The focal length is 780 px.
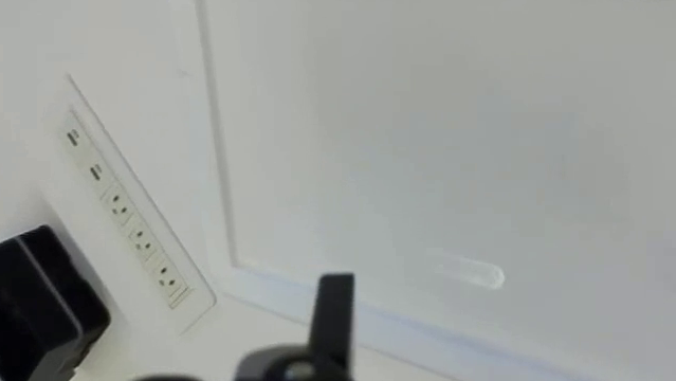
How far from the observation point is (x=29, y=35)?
0.714 metres

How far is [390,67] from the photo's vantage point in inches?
13.18

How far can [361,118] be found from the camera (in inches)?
13.96

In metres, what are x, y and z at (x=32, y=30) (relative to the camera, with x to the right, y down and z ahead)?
(-0.269, -0.141, 0.708)

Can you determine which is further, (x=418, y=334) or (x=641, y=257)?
(x=418, y=334)

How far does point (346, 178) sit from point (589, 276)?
0.410 feet

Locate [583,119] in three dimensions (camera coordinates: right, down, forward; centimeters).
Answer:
(9.2, -2.7, 28.7)

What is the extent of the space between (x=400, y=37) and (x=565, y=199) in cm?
9.5

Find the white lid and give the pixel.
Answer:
(545, 127)

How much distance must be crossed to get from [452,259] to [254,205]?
0.405 ft

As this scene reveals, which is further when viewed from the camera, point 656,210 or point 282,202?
point 282,202

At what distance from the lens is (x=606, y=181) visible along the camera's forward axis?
0.951 feet

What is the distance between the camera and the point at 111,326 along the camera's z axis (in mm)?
778

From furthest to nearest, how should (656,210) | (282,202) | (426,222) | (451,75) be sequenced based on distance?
1. (282,202)
2. (426,222)
3. (451,75)
4. (656,210)

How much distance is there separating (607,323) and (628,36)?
0.116 metres

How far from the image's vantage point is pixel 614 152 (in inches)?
11.18

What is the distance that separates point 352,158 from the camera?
367 mm

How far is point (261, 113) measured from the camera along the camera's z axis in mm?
396
